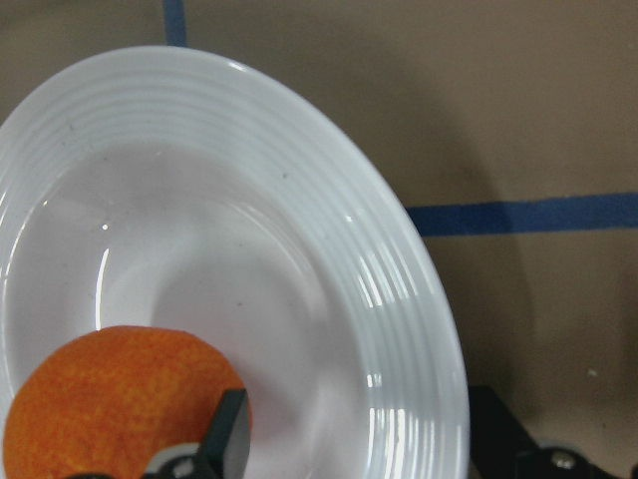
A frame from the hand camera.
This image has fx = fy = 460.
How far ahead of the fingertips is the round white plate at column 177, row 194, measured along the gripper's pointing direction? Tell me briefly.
2cm or so.
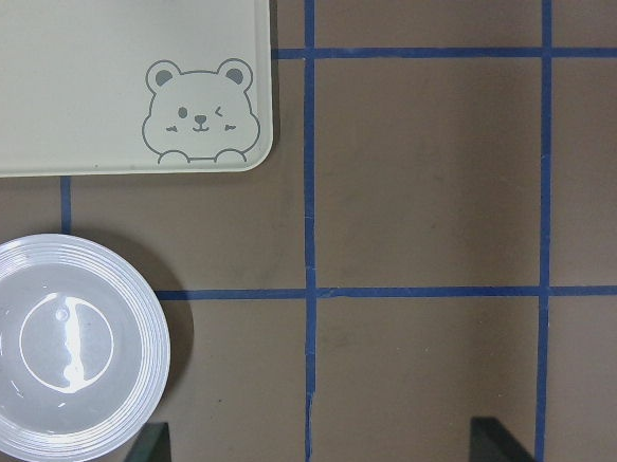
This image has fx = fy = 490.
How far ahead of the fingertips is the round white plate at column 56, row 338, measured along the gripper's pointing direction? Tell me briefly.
33cm or so.
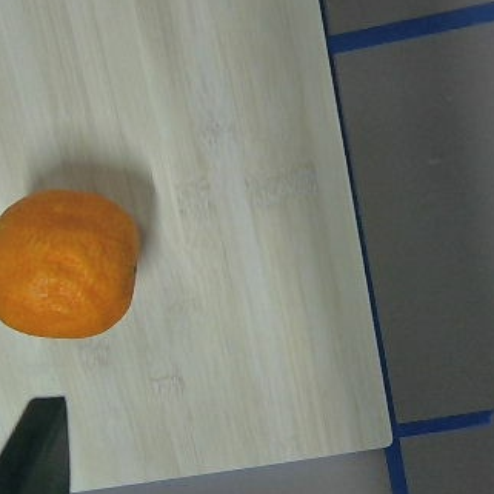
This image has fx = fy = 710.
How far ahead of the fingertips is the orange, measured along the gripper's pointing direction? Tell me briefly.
17cm or so.
